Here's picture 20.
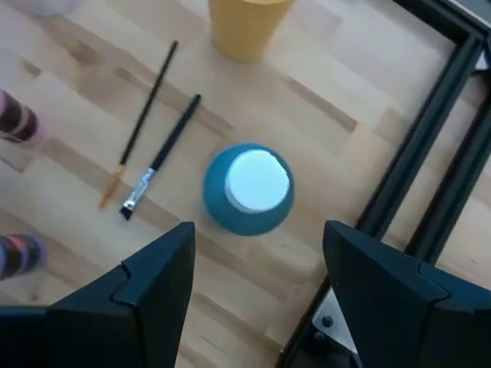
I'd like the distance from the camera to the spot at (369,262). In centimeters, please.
7.9
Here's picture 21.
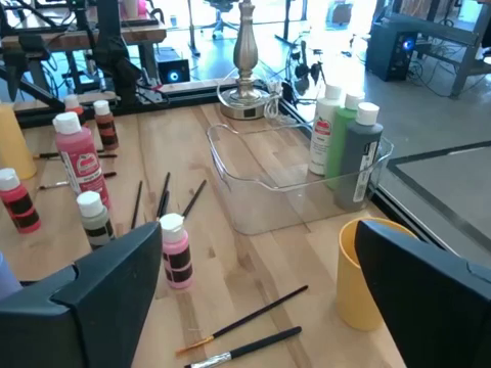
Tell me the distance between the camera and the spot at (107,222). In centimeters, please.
41.6
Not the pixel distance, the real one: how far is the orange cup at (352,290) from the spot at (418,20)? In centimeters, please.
376.7
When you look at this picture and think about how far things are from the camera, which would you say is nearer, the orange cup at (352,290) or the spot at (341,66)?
orange cup at (352,290)
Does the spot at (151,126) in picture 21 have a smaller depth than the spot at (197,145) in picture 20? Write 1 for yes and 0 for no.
0
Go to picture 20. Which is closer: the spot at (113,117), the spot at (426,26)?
spot at (113,117)
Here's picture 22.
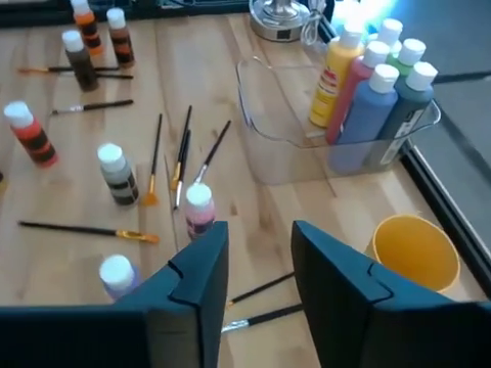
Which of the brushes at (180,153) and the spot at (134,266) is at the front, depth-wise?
spot at (134,266)
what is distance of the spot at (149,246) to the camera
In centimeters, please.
41.3
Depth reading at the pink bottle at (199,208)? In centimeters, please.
34.6
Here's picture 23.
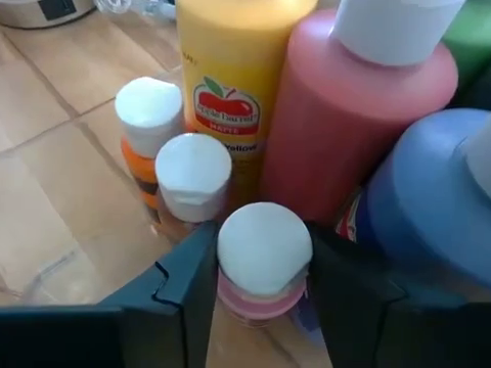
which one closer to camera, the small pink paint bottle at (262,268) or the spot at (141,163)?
small pink paint bottle at (262,268)
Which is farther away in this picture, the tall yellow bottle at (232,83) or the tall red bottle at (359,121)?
tall yellow bottle
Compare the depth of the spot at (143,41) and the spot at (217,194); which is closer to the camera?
spot at (217,194)
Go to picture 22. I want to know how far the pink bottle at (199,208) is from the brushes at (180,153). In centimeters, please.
17.8
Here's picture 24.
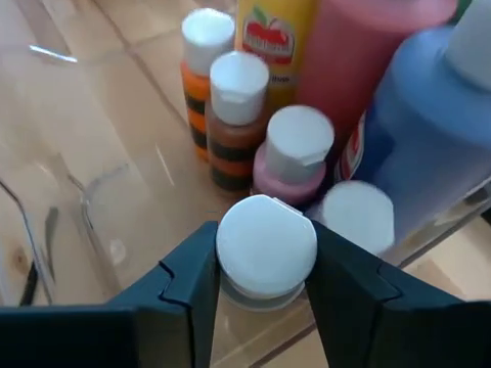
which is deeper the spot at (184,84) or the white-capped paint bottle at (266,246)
spot at (184,84)
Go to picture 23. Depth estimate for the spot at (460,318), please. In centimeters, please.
4.3
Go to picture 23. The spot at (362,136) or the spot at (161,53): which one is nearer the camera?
spot at (362,136)
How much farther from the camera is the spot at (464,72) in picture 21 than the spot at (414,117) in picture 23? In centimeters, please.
288.5
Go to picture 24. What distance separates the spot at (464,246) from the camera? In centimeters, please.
22.1
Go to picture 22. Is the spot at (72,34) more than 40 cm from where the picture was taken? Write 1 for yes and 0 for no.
1
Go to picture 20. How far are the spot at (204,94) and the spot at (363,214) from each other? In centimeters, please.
19.0
